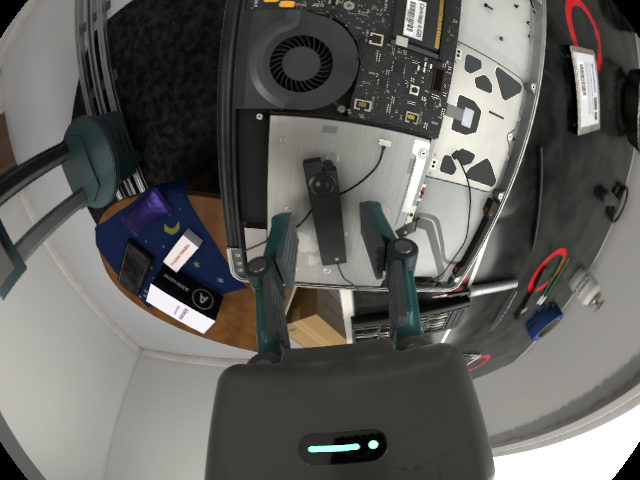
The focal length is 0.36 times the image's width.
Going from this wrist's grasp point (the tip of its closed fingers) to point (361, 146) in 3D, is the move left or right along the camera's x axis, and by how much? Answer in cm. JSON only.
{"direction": "right", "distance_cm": 2.0}

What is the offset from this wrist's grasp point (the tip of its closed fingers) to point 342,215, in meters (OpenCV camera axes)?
(0.010, -0.014, 0.022)

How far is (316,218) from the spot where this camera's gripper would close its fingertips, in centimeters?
1.8

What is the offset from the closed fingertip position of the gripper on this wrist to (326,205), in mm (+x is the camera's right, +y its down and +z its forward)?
(-1, -19, 7)

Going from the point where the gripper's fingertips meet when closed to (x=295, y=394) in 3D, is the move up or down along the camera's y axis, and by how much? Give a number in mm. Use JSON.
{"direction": "down", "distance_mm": 40}

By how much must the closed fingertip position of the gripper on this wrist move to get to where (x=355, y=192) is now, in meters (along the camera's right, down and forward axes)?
(0.018, -0.029, 0.012)

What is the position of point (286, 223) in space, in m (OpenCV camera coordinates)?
(-0.019, -0.010, 0.131)

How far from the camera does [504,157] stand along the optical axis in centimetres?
13.4

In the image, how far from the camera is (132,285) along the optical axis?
0.54 m

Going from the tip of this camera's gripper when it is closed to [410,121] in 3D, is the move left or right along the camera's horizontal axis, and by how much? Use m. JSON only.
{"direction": "right", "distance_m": 0.051}

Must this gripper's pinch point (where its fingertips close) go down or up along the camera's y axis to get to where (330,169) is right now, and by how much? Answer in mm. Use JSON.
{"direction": "up", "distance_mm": 38}

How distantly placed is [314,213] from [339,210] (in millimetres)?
16

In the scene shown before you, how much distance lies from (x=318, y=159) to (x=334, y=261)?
78 millimetres

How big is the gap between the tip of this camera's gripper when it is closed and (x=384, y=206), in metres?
0.05

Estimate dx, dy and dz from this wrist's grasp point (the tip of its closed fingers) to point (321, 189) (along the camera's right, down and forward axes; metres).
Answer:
(-0.004, -0.028, -0.001)

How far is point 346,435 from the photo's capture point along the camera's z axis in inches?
1.41

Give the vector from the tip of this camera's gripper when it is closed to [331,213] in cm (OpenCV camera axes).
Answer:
(0.2, -1.4, 1.0)

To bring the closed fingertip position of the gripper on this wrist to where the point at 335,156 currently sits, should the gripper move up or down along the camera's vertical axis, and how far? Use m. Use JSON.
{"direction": "up", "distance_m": 0.048}

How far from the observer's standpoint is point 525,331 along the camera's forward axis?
1.222 ft
